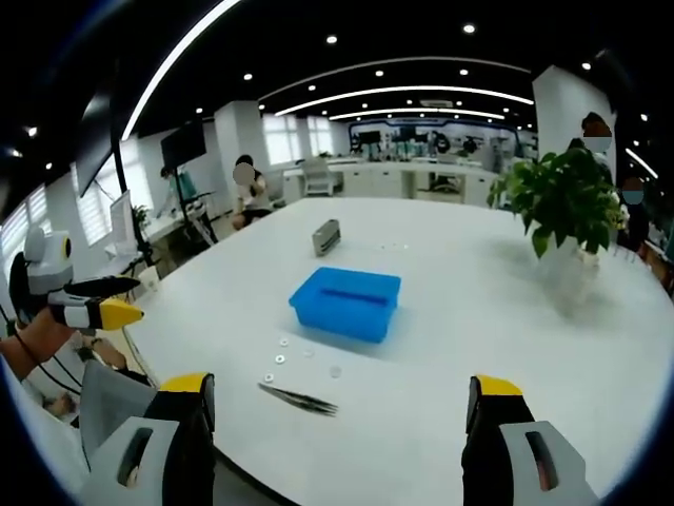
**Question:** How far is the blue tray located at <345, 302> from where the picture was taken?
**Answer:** 428 millimeters, roughly.

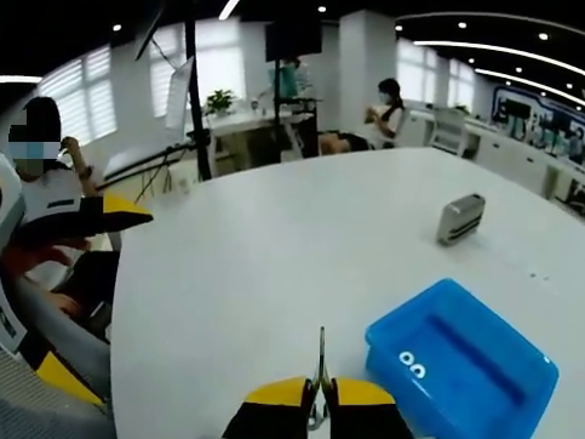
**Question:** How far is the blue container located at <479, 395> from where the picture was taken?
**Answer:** 146 millimeters, roughly.

